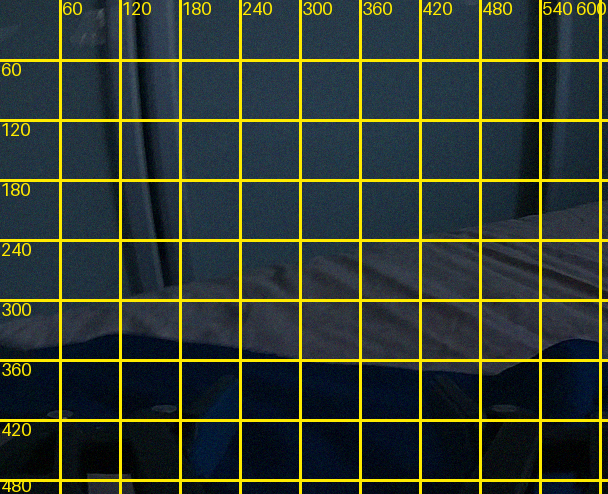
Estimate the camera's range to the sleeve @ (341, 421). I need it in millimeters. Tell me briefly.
Roughly 220 millimetres from the viewpoint.
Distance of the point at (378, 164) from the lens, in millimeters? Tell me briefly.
About 756 millimetres.
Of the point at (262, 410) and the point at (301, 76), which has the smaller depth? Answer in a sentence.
That's the point at (262, 410).
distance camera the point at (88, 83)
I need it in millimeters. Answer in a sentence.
I'd estimate 561 millimetres.
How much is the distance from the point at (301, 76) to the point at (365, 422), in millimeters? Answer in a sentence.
My estimate is 560 millimetres.
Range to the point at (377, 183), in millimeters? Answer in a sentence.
It's about 769 millimetres away.
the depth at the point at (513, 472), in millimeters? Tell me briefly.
About 65 millimetres from the camera.
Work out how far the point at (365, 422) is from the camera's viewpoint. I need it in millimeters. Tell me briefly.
Somewhere near 217 millimetres.
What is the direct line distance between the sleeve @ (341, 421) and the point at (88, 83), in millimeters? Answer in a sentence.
It comes to 553 millimetres.
